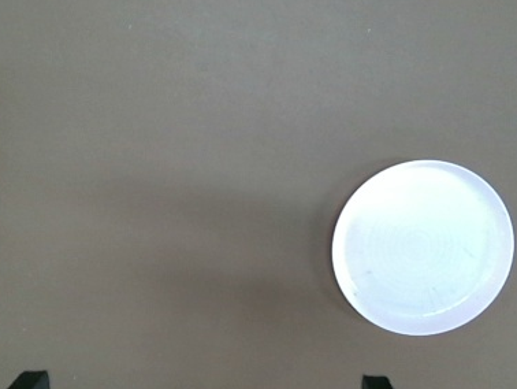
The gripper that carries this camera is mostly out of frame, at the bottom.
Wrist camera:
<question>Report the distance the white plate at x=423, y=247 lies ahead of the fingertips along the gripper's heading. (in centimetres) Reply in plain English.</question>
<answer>The remaining forward travel before the fingers are even with the white plate is 38.9 cm.</answer>
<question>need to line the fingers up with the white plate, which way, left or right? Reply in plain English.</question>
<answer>Compared with the jaws, the white plate is off to the right.</answer>
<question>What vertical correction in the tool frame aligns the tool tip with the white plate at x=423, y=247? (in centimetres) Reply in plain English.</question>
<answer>For the arm to point straight at the white plate at x=423, y=247, its up/down shift in the gripper's frame is 4.0 cm down.</answer>
